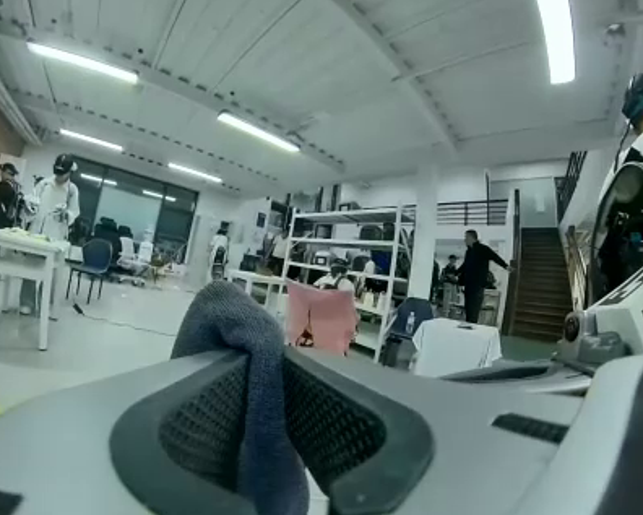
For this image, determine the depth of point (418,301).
330.5 cm.
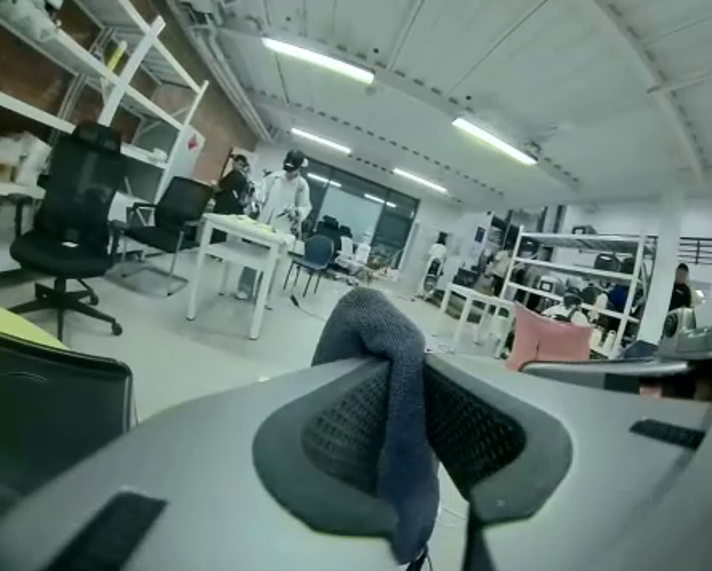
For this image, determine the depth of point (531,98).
163.2 cm.
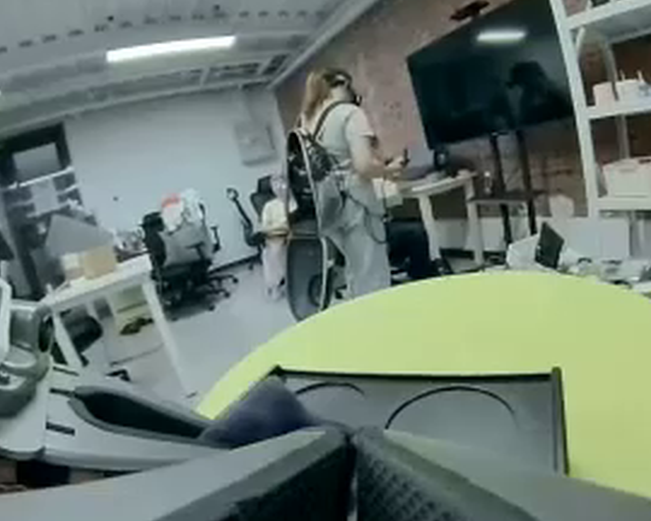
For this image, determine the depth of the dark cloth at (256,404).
19.6 cm.
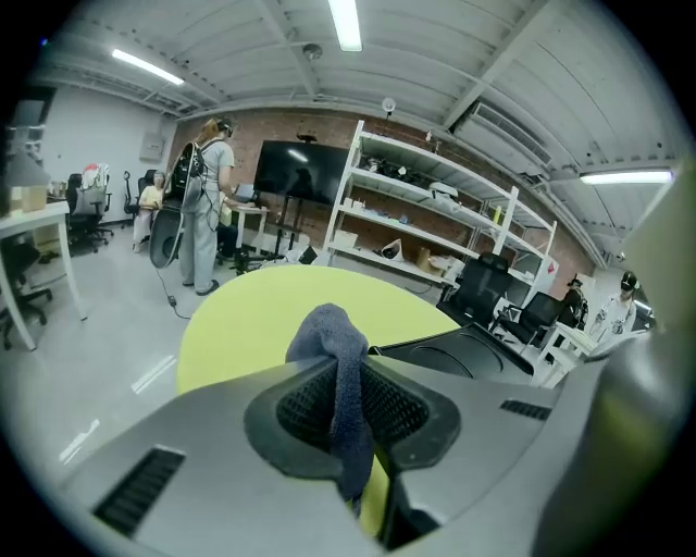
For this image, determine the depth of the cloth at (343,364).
8.9 cm.
